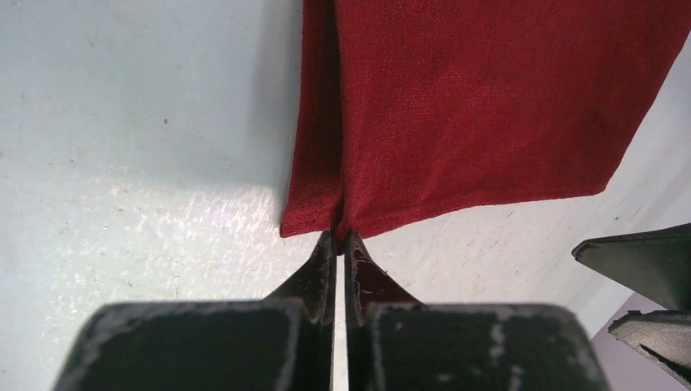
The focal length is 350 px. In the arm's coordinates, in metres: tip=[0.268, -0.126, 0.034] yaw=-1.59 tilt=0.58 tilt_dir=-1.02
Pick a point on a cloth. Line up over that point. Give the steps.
Cloth: at (476, 101)
Where the gripper would land: (323, 214)
Error right in the picture ≈ 0.085 m
Error up in the picture ≈ 0.041 m
Picture right, in the arm's axes = (cos(yaw), sin(yaw)) = (cos(-1.59), sin(-1.59)) = (-0.019, -1.000)
Picture up, in the arm's axes = (-sin(yaw), cos(yaw)) = (1.000, -0.019)
Move = error right × picture right + error up × picture up = 0.085 × (-0.019, -1.000) + 0.041 × (1.000, -0.019) = (0.039, -0.086) m
Goal = tip + move = (0.268, -0.126) + (0.039, -0.086) = (0.307, -0.212) m
Distance to move = √(0.039² + (-0.086)²) = 0.094 m
Lined up to begin with (within 0.02 m)? 0.094 ≥ 0.02, so no
